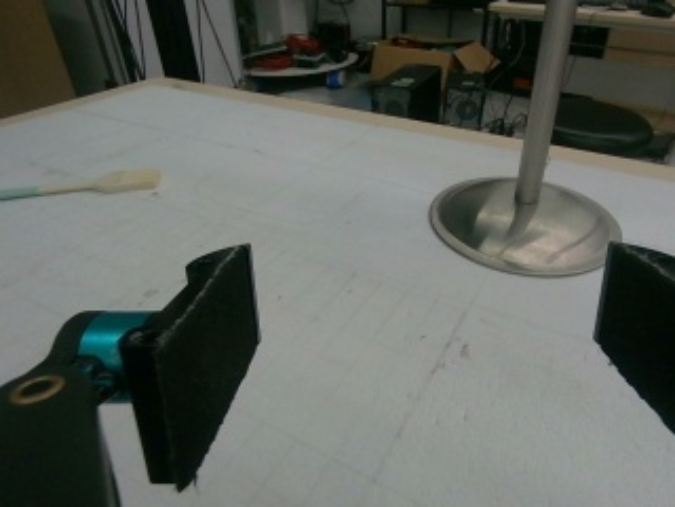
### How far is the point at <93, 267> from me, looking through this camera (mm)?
333 millimetres

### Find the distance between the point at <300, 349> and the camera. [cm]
25.7 centimetres

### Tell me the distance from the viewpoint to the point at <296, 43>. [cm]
293.3 centimetres

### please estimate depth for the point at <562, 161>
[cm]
44.2 centimetres

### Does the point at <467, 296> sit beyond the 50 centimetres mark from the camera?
no

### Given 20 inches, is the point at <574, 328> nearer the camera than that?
yes

